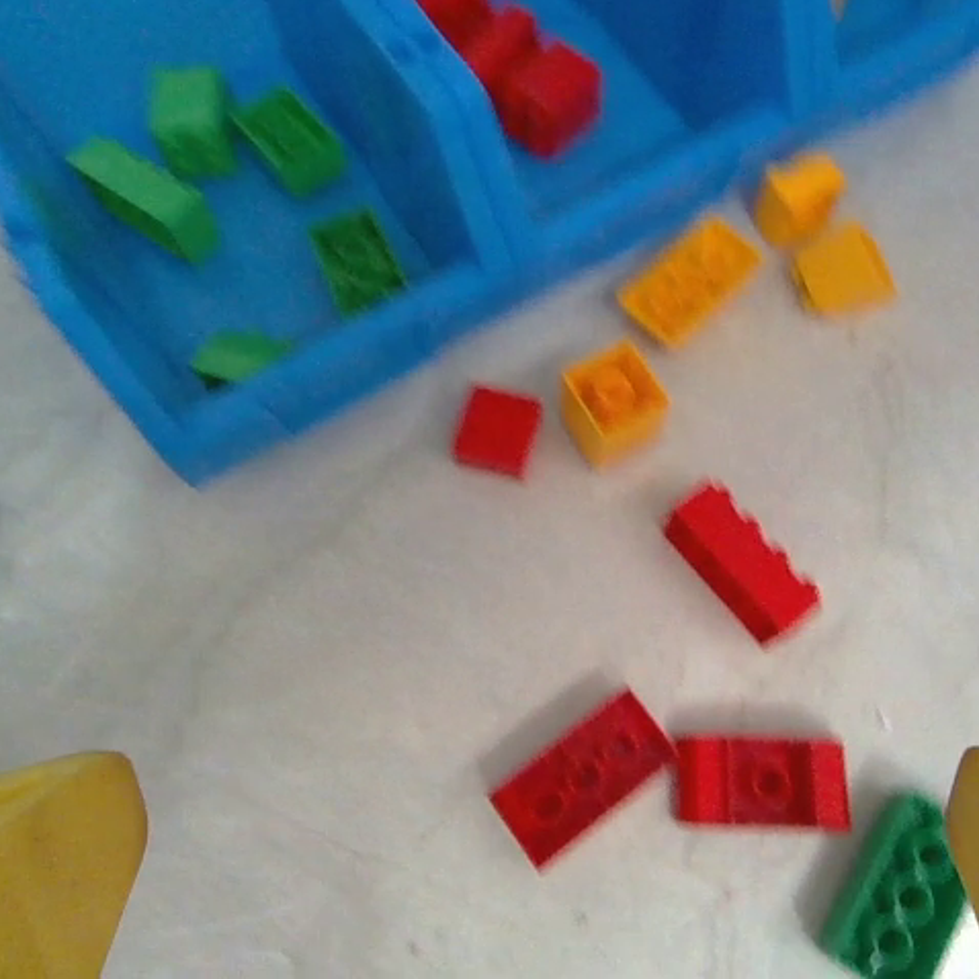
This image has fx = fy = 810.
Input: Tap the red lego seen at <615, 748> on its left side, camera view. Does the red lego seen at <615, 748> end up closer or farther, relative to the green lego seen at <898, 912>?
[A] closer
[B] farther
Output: [A]
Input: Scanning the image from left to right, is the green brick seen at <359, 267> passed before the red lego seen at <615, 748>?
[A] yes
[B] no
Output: [A]
